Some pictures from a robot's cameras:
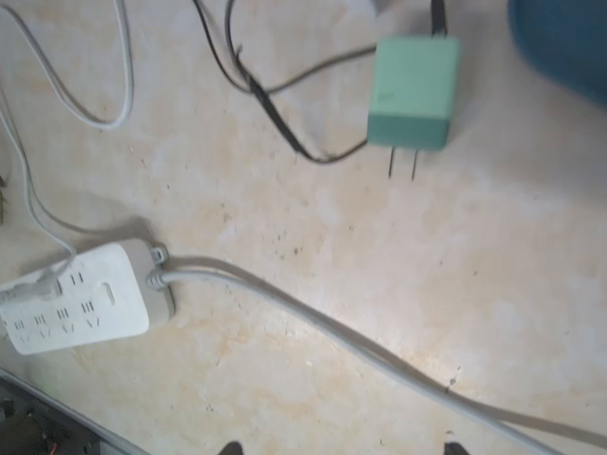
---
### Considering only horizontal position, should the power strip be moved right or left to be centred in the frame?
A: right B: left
A

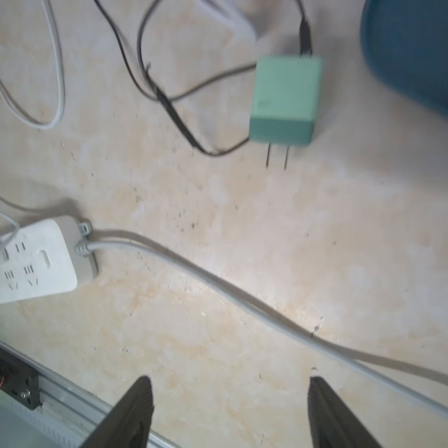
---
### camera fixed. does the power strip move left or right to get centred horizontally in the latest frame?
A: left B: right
B

